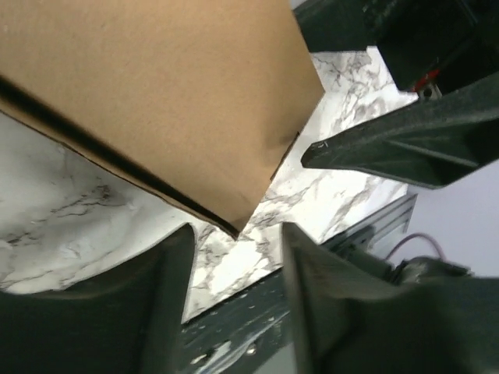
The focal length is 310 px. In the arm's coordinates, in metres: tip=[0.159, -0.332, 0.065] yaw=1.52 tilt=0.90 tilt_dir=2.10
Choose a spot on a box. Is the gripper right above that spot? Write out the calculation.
Box: pixel (188, 97)
Going straight down, the gripper lands at: (237, 229)
Error right in the image: about -0.025 m
Error up in the image: about 0.065 m
Image right, in the arm's axes = (cos(yaw), sin(yaw)) = (cos(1.52), sin(1.52)) = (0.051, 0.999)
Image up, in the arm's axes = (-sin(yaw), cos(yaw)) = (-0.999, 0.051)
Move = error right * image right + error up * image up = -0.025 * (0.051, 0.999) + 0.065 * (-0.999, 0.051) = (-0.066, -0.022) m
Goal = tip + move = (0.159, -0.332) + (-0.066, -0.022) = (0.093, -0.354) m
Distance to move = sqrt((-0.066)^2 + (-0.022)^2) = 0.070 m
Lined up (within 0.02 m)? 0.070 >= 0.02, so no
